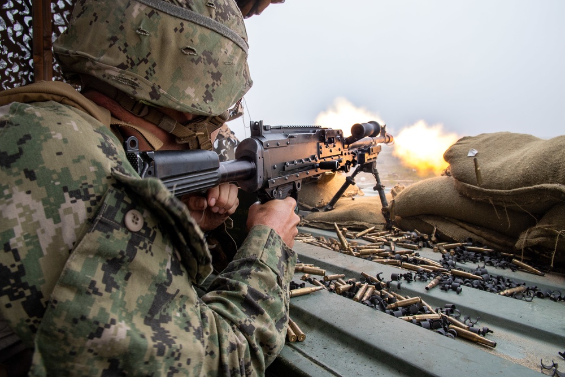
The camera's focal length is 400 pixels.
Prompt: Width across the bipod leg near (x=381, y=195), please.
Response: 0.025m

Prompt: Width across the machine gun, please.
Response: 0.143m

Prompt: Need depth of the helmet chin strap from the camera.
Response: 0.515m

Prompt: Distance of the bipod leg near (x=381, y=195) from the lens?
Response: 1.569m

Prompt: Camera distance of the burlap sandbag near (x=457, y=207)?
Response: 1.256m

